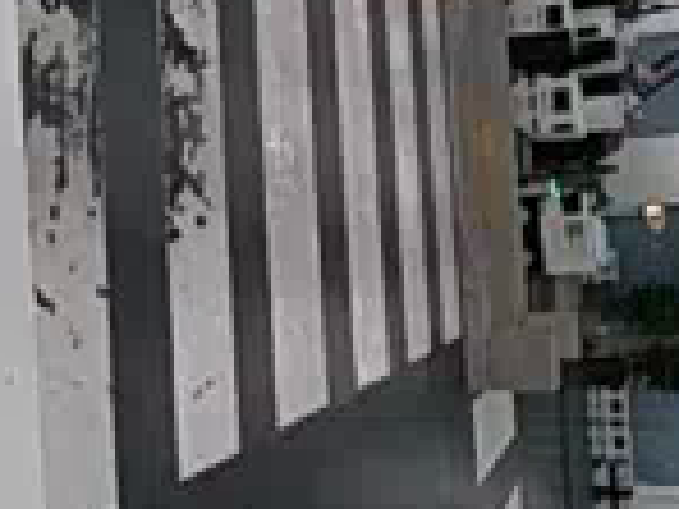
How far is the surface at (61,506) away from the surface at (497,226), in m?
Roughly 5.285 m.

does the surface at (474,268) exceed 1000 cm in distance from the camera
no

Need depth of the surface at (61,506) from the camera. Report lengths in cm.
205.0 cm, roughly.

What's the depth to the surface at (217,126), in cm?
Roughly 291.7 cm.

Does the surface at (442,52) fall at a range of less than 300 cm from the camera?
no

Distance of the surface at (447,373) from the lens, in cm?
592.9 cm.

